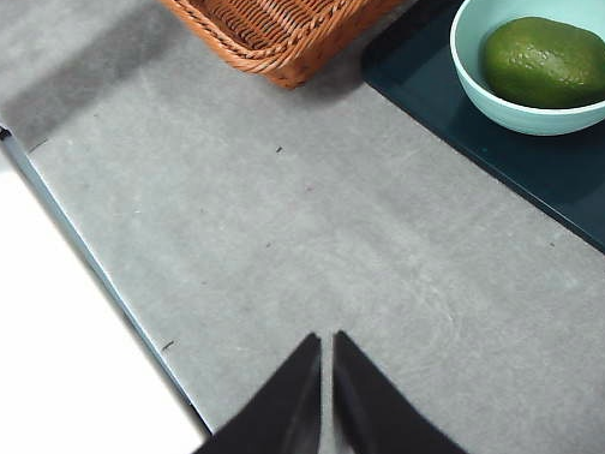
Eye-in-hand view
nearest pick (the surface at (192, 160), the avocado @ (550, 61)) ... avocado @ (550, 61)
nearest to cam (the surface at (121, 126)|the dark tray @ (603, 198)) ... dark tray @ (603, 198)
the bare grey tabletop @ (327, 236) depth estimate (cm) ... 36.2
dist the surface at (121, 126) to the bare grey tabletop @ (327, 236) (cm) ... 20.7
